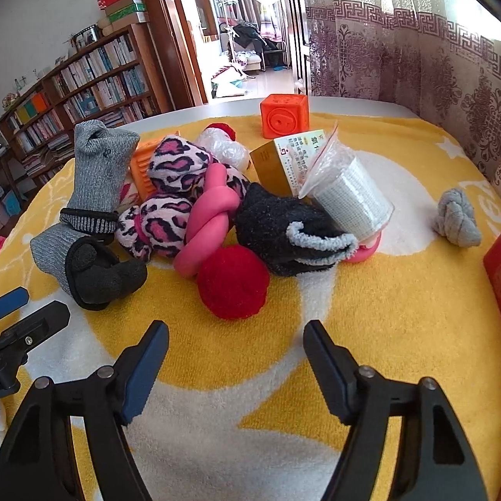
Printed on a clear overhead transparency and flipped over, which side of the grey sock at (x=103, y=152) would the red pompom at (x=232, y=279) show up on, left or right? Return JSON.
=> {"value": "left"}
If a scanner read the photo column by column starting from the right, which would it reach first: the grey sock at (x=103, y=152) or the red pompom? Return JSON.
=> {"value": "the red pompom"}
